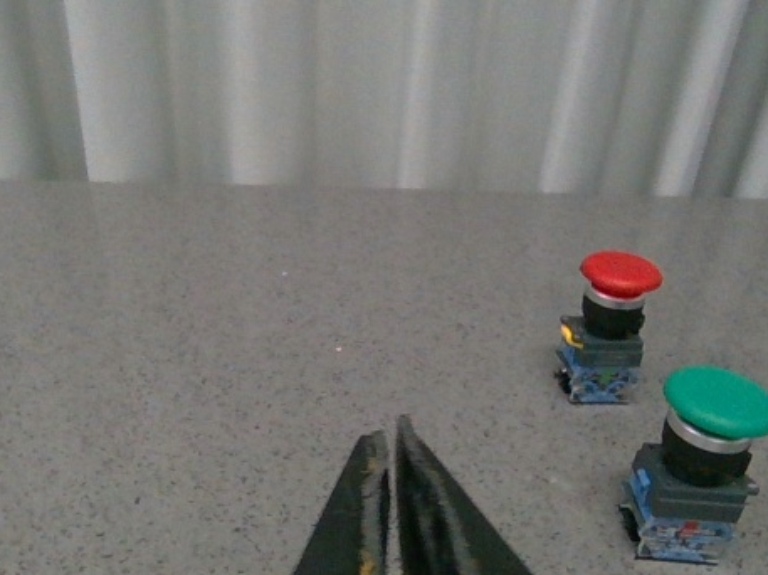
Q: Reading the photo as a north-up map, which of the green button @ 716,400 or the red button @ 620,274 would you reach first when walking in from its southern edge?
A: The green button.
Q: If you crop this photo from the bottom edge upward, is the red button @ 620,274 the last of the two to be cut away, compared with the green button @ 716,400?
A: Yes.
